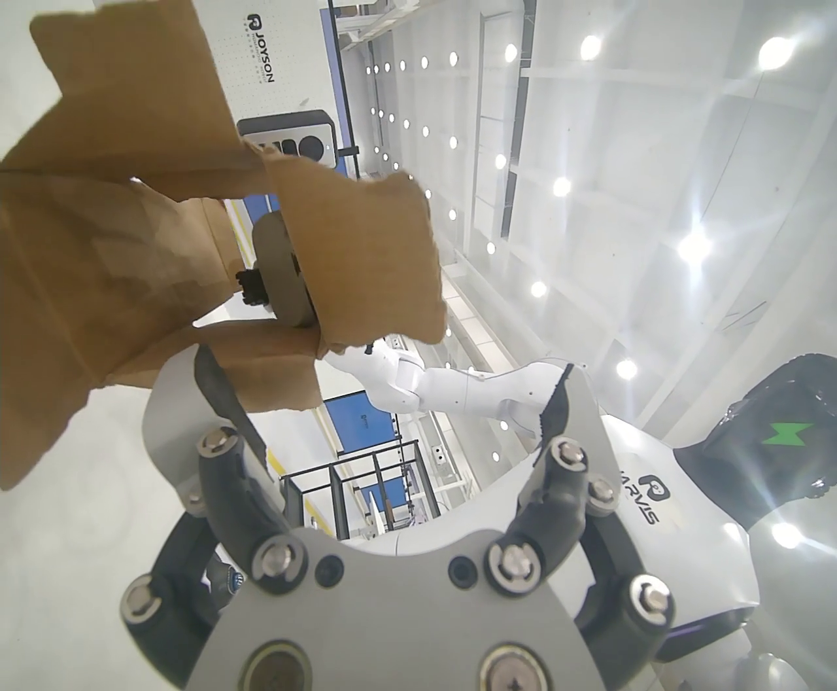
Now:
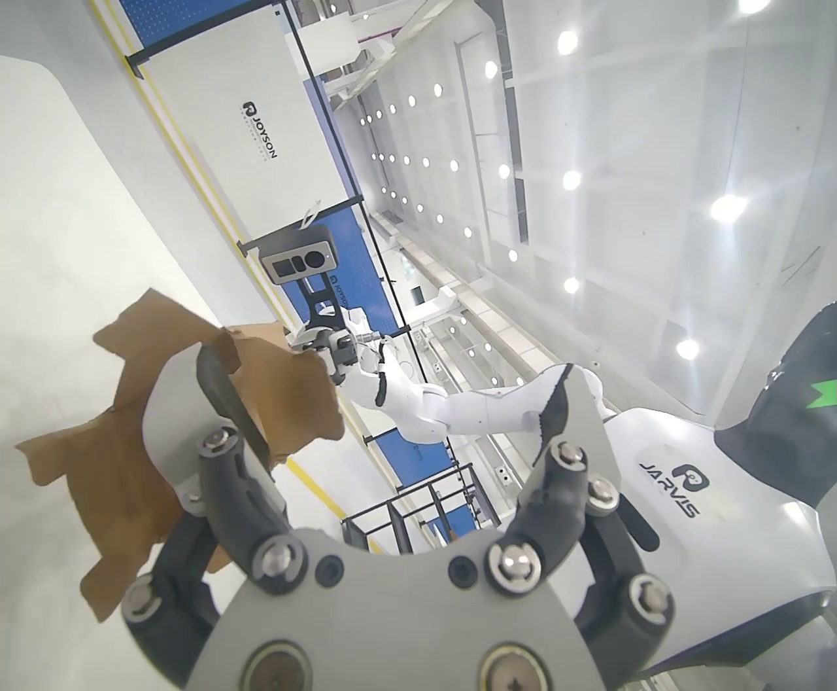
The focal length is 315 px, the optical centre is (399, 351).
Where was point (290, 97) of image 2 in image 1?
[300, 20]
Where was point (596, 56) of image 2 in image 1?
[615, 69]
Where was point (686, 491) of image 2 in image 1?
[649, 499]
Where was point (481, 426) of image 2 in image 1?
[457, 406]
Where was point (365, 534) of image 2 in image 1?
[301, 492]
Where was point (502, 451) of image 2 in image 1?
[442, 432]
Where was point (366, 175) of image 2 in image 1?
[361, 129]
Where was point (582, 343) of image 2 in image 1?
[535, 346]
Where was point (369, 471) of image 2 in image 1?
[314, 432]
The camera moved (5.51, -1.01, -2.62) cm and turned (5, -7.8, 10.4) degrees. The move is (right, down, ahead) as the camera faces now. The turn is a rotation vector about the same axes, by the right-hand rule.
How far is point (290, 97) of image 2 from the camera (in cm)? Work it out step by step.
Match in image 1: (300, 20)
Lens distortion: too large to triangulate
Depth by eye ≈ 226.8 cm
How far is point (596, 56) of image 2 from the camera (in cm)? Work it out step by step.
Match in image 1: (615, 69)
Lens distortion: too large to triangulate
Depth by eye ≈ 314.2 cm
